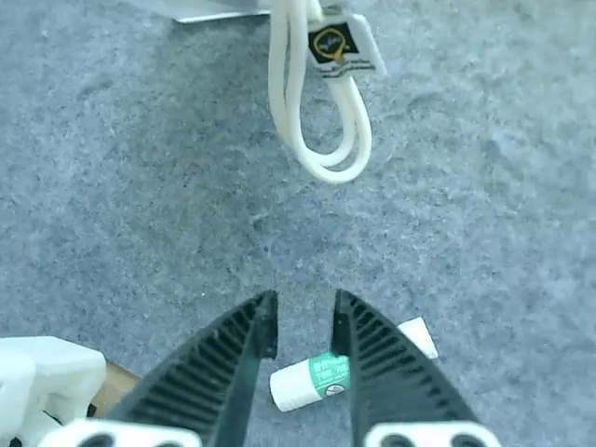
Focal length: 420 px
closer to camera: pixel (7, 162) or pixel (549, 39)?
Pixel (549, 39)
Between pixel (86, 44) and pixel (141, 264), which is further from where the shot was taken?
Pixel (86, 44)
Say the depth of pixel (541, 288).
20.0 cm
How far from the camera would you say pixel (245, 259) is?
24.1 cm
Q: distance between pixel (549, 39) and pixel (86, 44)?
30.9 cm
